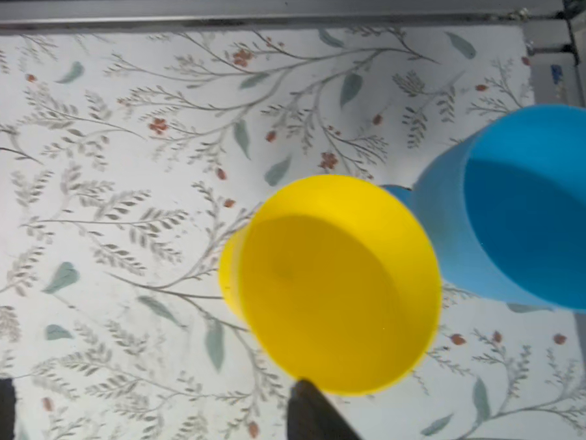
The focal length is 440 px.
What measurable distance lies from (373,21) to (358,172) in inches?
5.17

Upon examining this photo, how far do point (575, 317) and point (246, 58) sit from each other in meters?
0.31

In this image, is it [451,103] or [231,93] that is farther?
[451,103]

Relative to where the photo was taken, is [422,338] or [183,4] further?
[183,4]

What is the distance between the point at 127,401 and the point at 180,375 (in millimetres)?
44

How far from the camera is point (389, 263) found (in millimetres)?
222

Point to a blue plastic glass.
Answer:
(562, 211)

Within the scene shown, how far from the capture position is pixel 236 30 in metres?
0.38

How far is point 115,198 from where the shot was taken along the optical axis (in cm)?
34.1

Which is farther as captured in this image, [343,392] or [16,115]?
[16,115]

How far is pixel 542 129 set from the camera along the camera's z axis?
24.4 cm

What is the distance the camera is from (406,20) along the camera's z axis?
41.9cm

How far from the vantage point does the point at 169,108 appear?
358mm

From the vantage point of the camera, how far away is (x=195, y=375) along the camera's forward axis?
344 millimetres

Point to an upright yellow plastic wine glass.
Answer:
(336, 283)

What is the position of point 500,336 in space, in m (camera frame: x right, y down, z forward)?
(0.139, 0.075, 0.398)

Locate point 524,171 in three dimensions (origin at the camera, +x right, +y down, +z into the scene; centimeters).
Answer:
(11.3, -2.7, 27.6)

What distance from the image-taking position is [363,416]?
0.37 metres

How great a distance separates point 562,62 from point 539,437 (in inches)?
10.90
